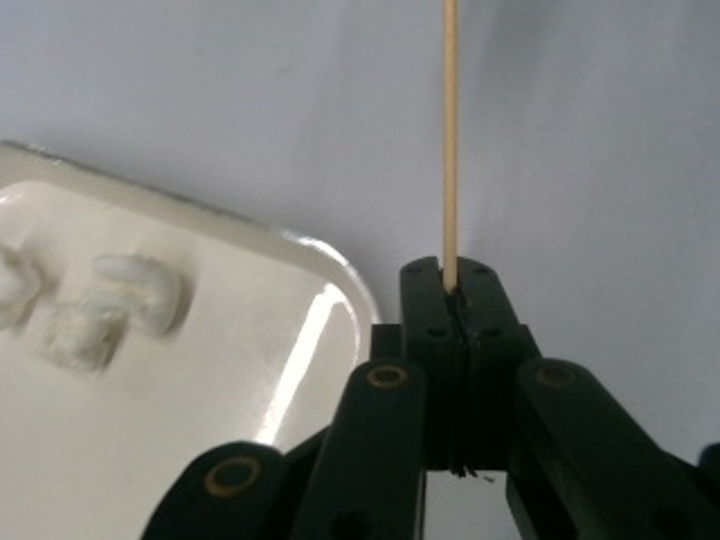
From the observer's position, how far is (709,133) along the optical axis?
0.135 metres

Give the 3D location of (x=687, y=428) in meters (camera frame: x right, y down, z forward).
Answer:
(0.093, 0.045, 0.131)

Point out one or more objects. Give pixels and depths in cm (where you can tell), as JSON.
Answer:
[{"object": "skewer", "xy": [451, 136]}, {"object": "tray", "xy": [304, 264], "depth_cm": 14.6}]

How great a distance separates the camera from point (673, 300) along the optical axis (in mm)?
134

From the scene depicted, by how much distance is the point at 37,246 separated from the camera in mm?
162

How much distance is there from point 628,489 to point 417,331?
0.039m

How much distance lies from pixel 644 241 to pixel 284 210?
4.24 inches

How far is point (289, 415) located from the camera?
5.81 inches

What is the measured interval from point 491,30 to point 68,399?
0.174m

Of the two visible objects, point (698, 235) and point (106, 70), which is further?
point (106, 70)

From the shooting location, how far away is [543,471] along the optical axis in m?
0.064

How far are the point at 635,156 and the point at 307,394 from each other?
120mm

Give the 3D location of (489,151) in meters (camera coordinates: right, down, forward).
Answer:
(0.039, -0.036, 0.145)

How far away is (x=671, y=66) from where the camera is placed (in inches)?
5.41

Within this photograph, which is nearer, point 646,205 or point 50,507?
point 646,205

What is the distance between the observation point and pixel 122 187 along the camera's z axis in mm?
146

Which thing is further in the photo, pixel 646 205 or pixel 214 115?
pixel 214 115

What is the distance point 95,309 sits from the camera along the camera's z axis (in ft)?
0.468
